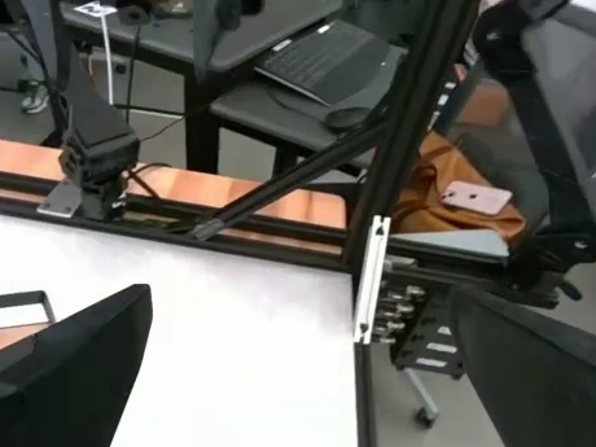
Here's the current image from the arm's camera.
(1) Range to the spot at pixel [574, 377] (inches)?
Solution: It's roughly 3 in from the lens.
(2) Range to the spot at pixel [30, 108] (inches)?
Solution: It's roughly 92 in from the lens.
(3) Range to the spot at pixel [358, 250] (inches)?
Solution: It's roughly 22 in from the lens.
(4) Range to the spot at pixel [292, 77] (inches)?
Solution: It's roughly 32 in from the lens.
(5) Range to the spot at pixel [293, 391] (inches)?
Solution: It's roughly 17 in from the lens.
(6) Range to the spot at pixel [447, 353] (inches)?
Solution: It's roughly 26 in from the lens.
